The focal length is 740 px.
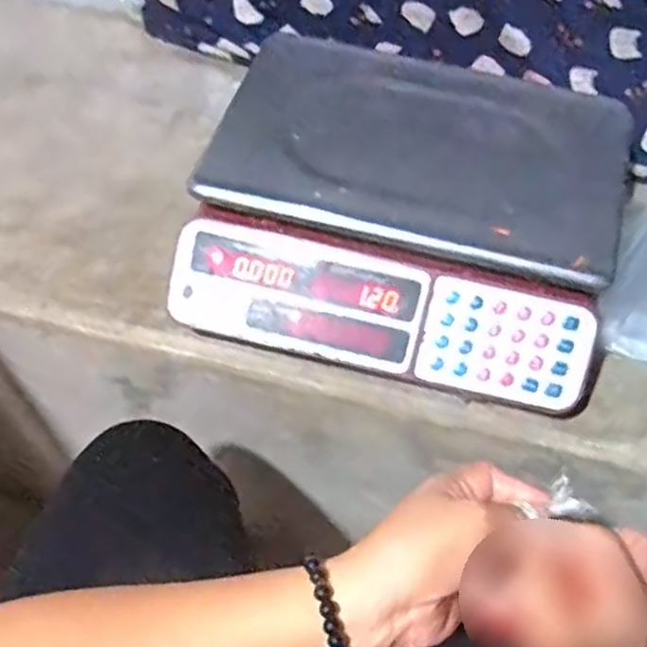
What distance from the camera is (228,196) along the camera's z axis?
0.613 meters

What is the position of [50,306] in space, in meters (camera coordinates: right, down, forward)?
(-0.240, -0.012, 0.676)

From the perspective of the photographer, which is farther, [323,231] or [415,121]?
[415,121]

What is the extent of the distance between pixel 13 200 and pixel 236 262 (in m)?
0.273

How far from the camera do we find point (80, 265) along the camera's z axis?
0.709 metres

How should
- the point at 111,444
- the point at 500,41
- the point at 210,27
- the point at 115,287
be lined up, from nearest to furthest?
the point at 111,444
the point at 115,287
the point at 500,41
the point at 210,27

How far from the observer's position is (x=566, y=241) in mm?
722

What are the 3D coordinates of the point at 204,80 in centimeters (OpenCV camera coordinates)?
(-13.2, -27.0, 88.5)

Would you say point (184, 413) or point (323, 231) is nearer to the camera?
point (323, 231)

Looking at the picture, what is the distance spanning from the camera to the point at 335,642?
311mm

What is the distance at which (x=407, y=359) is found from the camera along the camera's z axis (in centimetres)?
59.5

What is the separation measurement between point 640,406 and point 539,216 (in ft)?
0.704

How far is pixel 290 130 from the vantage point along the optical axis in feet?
2.308

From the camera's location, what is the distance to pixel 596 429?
1.991 ft

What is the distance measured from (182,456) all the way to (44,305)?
0.189 meters

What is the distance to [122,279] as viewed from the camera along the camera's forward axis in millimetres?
710

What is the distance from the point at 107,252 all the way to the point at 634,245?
498 mm

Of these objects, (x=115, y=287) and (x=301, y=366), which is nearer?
(x=301, y=366)

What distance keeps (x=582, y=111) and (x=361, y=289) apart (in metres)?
0.301

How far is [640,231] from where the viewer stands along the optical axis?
71.3cm

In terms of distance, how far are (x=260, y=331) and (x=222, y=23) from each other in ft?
1.351

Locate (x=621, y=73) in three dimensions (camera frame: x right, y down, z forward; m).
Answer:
(0.304, -0.251, 0.773)

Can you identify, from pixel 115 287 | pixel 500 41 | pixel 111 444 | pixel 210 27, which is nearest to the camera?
pixel 111 444
